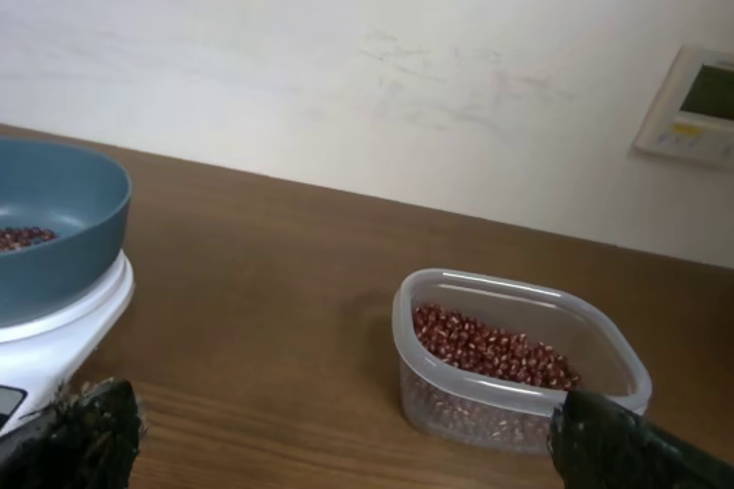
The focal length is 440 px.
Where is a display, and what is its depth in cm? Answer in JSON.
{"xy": [726, 90], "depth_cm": 52.6}
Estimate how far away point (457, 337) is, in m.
0.32
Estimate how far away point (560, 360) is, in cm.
33.5
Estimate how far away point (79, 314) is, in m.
0.29
